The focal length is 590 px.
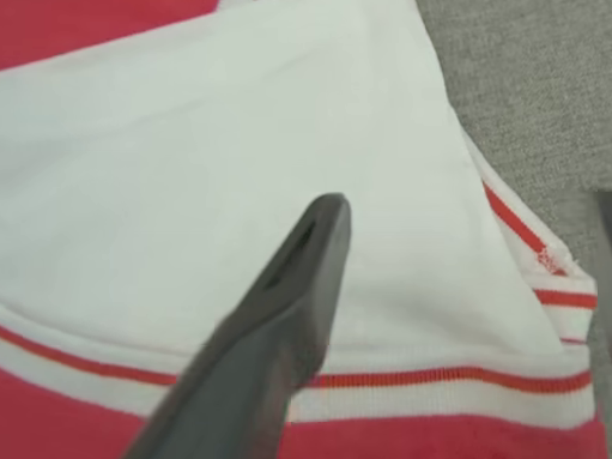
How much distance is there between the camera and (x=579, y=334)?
0.139 meters

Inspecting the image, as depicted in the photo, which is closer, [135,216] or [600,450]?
[600,450]

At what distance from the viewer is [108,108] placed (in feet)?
0.572

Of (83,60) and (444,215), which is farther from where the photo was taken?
(83,60)

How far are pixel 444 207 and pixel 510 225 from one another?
0.019 meters

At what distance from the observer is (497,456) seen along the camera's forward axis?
0.460 feet

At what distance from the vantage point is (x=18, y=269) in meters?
0.173

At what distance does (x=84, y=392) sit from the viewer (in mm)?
159

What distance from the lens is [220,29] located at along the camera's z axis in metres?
0.172

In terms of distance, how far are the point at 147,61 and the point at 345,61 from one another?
0.055 metres

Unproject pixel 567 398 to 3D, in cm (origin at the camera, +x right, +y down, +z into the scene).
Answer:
(6.2, 4.1, 13.6)

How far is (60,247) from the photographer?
0.570ft

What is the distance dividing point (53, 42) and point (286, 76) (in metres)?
0.074

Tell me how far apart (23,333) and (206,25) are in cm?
9.2

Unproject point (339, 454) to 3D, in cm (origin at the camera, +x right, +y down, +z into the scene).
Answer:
(0.9, 5.3, 14.7)

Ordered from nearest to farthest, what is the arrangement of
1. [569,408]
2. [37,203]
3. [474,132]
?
[569,408] < [474,132] < [37,203]

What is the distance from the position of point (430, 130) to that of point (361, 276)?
0.042 meters

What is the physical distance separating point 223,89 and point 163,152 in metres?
0.023

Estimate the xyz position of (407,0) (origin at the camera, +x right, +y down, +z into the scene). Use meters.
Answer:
(0.028, -0.065, 0.161)

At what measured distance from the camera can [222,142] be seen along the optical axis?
168 millimetres

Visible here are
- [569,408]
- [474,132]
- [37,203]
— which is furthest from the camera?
[37,203]

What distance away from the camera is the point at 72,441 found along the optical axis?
0.161 m
